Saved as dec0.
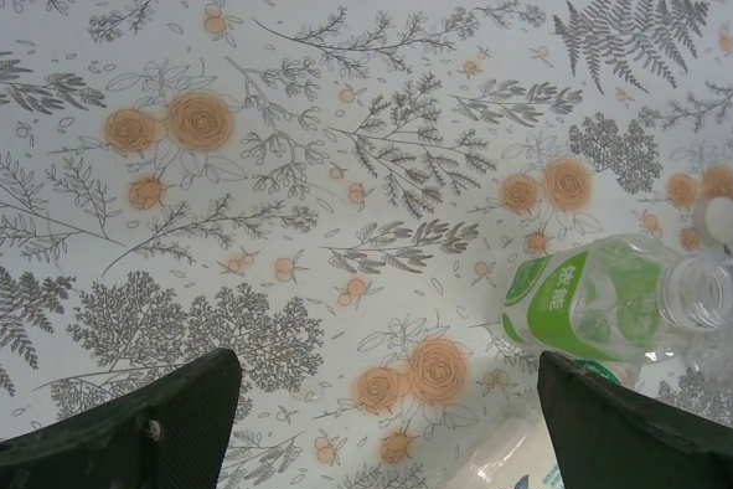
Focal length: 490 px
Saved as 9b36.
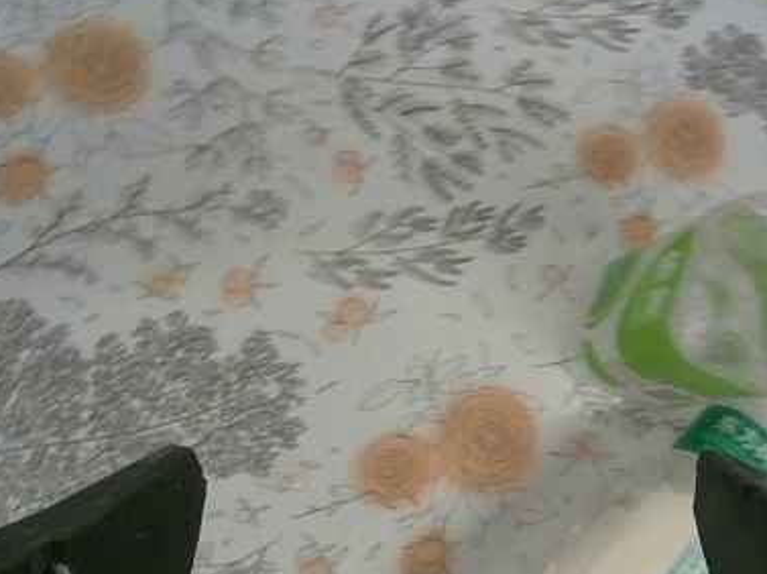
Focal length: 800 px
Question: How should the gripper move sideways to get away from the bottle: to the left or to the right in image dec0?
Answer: left

